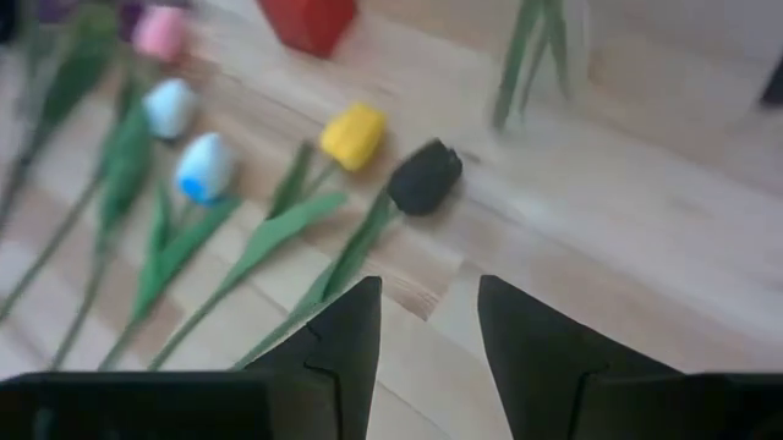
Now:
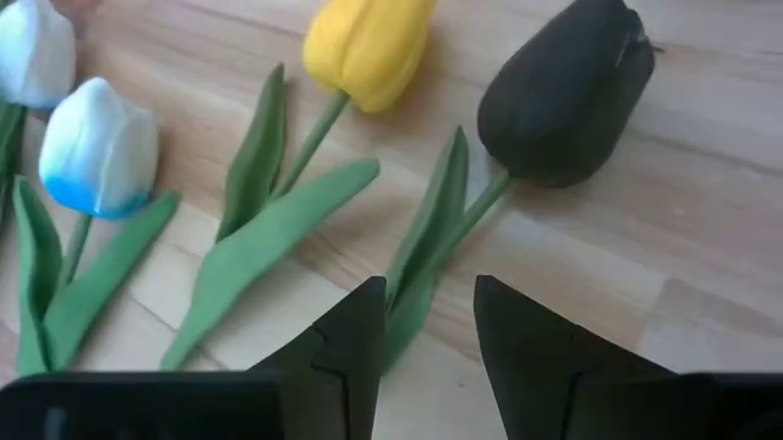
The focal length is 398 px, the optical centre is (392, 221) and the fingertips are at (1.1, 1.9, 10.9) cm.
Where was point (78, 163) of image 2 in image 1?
[200, 173]
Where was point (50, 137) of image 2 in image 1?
[189, 159]
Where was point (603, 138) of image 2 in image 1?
[436, 198]
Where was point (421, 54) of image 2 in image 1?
[376, 145]
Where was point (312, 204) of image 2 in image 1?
[314, 209]
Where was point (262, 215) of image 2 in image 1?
[287, 212]
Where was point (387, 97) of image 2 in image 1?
[357, 164]
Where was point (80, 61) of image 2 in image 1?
[196, 115]
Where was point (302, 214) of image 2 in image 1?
[309, 212]
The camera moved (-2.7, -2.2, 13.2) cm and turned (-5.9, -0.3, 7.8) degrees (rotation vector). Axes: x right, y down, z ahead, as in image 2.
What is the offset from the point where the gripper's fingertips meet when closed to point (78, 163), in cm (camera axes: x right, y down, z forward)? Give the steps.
Same point in image 1: (200, 173)
Lens distortion: small
Corrected for the turn = (200, 173) rotated by (5.9, 0.3, -7.8) degrees = (192, 158)
Parallax in x = 192 - 78 = 114 px
Pixels from centre = 192 - 392 = -200 px
Depth = (focal length · move right - pixels from centre · move ahead) / parallax = (398 · (-2.7) - (-200) · 13.2) / 114 = (-1074.6 - (-2640)) / 114 = 1565.4 / 114 = 13.7 cm
Right of the camera = (x - centre x) · depth / focal length = (78 - 392) · 13.7 / 398 = -10.8 cm
Down from the camera = (y - centre y) · depth / focal length = (163 - 221) · 13.7 / 398 = -2.0 cm
Offset = (right, down, depth) - fingertips = (-10.8, -2.0, 13.7) - (1.1, 1.9, 10.9) = (-11.9, -3.9, 2.8) cm
Would closing now pinch that exact spot? no
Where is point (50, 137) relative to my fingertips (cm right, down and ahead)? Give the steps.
Same point in image 1: (189, 159)
Lens distortion: small
Corrected for the turn = (189, 159) rotated by (5.9, 0.3, -7.8) degrees = (179, 145)
Parallax in x = 179 - 50 = 129 px
Pixels from centre = 179 - 392 = -213 px
Depth = (focal length · move right - pixels from centre · move ahead) / parallax = (398 · (-2.7) - (-213) · 13.2) / 129 = (-1074.6 - (-2811.6)) / 129 = 1737 / 129 = 13.5 cm
Right of the camera = (x - centre x) · depth / focal length = (50 - 392) · 13.5 / 398 = -11.6 cm
Down from the camera = (y - centre y) · depth / focal length = (137 - 221) · 13.5 / 398 = -2.8 cm
Offset = (right, down, depth) - fingertips = (-11.6, -2.8, 13.5) - (1.1, 1.9, 10.9) = (-12.7, -4.7, 2.6) cm
Would closing now pinch that exact spot? no
